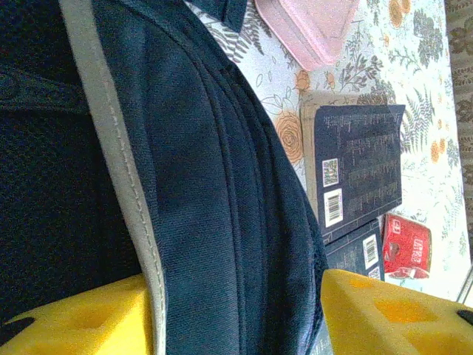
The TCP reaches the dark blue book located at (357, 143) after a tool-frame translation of 12.1 cm to the right, 2.7 cm down and 21.7 cm forward.
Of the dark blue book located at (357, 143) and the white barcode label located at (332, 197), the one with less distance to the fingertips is the white barcode label.
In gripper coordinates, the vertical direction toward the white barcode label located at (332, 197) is down.
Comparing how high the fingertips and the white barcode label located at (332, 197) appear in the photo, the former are lower.
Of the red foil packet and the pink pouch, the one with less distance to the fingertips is the pink pouch.
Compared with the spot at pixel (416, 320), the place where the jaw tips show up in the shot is higher.
